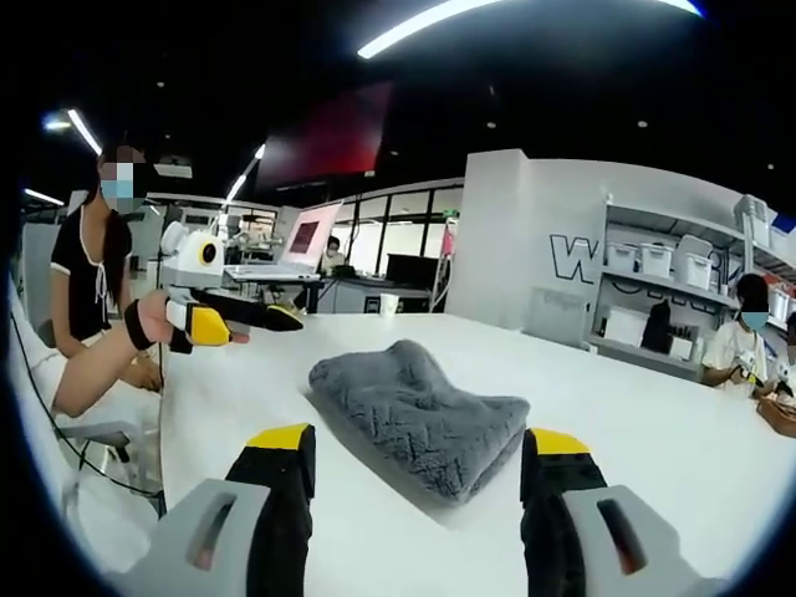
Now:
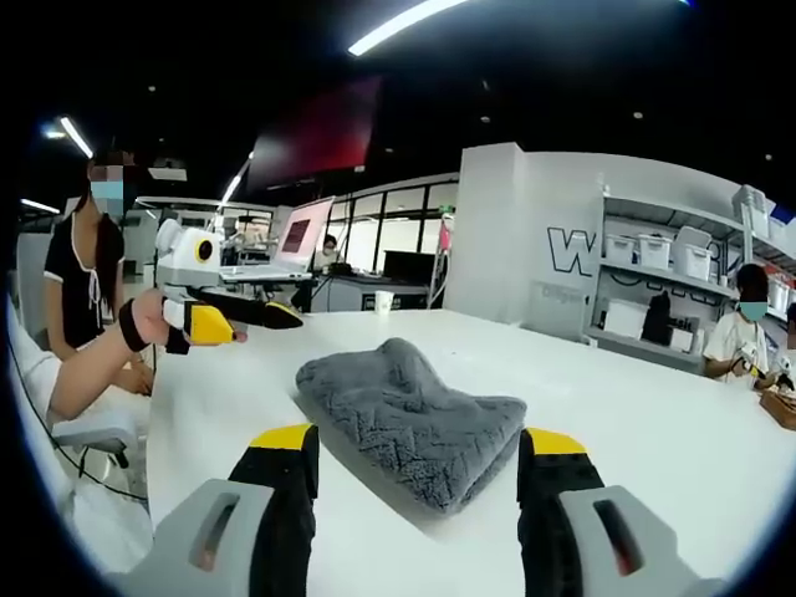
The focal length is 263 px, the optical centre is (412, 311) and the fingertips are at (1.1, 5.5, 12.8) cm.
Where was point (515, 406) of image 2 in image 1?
[519, 405]
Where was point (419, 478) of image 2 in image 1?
[432, 468]
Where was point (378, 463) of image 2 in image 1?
[392, 455]
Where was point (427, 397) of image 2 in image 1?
[437, 395]
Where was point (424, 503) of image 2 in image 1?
[436, 491]
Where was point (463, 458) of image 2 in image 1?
[472, 450]
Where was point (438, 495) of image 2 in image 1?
[450, 483]
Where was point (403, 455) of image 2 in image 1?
[417, 447]
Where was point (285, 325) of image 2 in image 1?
[286, 327]
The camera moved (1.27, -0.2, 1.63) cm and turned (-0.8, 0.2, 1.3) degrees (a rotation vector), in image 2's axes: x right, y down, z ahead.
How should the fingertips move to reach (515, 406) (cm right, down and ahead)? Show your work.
Match in image 1: (519, 405)
Lens distortion: small
Without the rotation = (519, 405) rotated by (0.8, -0.2, -1.3) degrees = (519, 398)
Parallax in y = 398 - 406 = -8 px, too small to triangulate
Estimated depth ≈ 25.6 cm
Right of the camera ≈ 11.1 cm
Down from the camera ≈ 10.3 cm
Offset = (right, down, depth) - fingertips = (11.1, 10.3, 25.6) - (1.1, 5.5, 12.8) = (10.0, 4.8, 12.8) cm
Is that point where the fingertips would close? no
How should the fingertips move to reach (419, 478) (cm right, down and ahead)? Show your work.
Match in image 1: (432, 468)
Lens distortion: too large to triangulate
Estimated depth ≈ 16.4 cm
Right of the camera ≈ 0.6 cm
Down from the camera ≈ 12.2 cm
Offset = (right, down, depth) - fingertips = (0.6, 12.2, 16.4) - (1.1, 5.5, 12.8) = (-0.5, 6.7, 3.6) cm
Is that point where the fingertips would close? no
